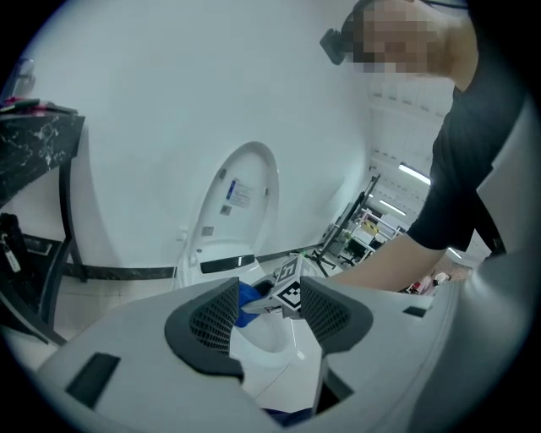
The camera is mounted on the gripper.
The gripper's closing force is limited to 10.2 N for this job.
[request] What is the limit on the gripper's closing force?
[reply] The closing force is limited to 10.2 N.
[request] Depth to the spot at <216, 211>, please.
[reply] 20.6 inches.
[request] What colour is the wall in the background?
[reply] The wall is white.
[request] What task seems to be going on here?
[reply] Probably cleaning or tending a toilet.
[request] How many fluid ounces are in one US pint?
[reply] 16 US fluid ounces.
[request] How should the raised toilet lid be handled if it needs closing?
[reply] Lower it slowly, without slamming.
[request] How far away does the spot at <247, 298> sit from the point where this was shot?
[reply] 12.1 inches.
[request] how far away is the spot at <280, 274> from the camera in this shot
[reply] 10.7 inches.
